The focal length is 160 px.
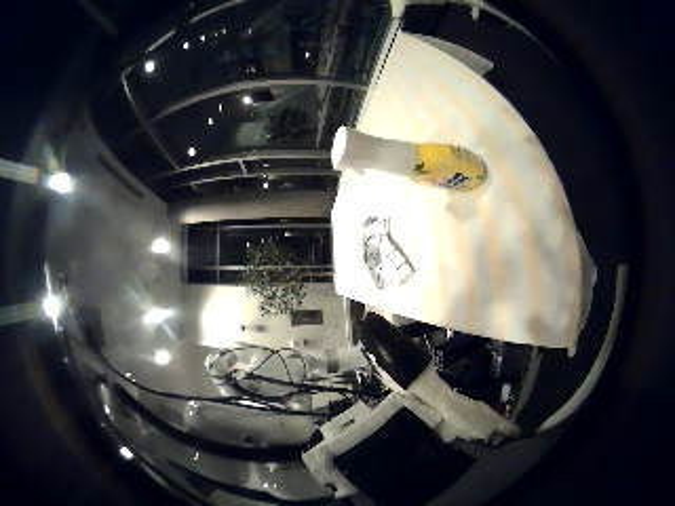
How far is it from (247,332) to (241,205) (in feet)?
8.61

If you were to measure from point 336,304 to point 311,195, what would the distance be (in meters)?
2.48

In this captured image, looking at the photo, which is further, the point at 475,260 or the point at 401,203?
the point at 401,203

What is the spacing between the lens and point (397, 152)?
0.594 ft

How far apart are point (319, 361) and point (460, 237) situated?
0.60 metres

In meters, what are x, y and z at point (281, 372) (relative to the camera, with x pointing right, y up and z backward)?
(-0.188, -0.434, -0.461)

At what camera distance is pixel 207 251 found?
3286 mm

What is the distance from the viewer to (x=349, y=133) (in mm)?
163

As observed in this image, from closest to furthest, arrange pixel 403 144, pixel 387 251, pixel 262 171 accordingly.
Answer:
pixel 403 144 < pixel 387 251 < pixel 262 171

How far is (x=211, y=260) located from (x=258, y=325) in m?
1.92

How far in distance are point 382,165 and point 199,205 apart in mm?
3887

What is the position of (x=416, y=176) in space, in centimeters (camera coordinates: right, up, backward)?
(11.9, 10.6, -20.8)

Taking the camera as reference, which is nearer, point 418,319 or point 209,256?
point 418,319

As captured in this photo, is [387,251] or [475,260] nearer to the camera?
[475,260]

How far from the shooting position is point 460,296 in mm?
262

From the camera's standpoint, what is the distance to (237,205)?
2919 millimetres

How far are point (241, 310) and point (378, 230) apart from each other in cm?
351.1

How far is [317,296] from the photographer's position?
3494mm

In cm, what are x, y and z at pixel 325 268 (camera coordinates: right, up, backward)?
(-22.9, -49.4, -393.3)

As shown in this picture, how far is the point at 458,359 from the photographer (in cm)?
26.9

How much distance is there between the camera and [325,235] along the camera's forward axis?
427.7 cm

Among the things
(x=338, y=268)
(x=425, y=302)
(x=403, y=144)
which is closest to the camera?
(x=403, y=144)

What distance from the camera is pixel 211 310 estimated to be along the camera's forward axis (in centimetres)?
280.5
